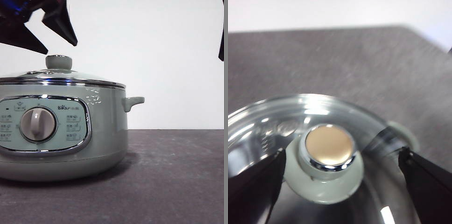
The side-to-side move that centers the gripper on the knob @ [328, 154] is 0.012 meters to the left.
The axial distance from the jaws to the knob @ [328, 154] is 0.027 meters.
